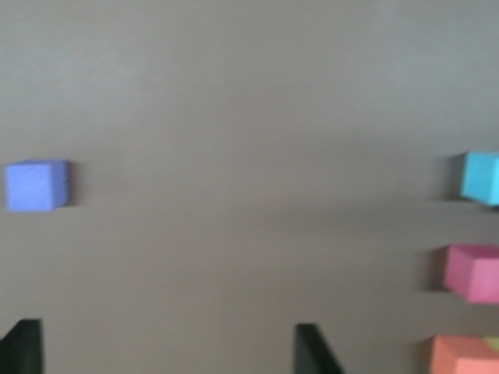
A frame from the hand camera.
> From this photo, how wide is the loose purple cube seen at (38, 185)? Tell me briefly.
I'd put it at 7.8 cm.
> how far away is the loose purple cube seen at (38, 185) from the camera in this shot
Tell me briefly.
The depth is 54.0 cm.
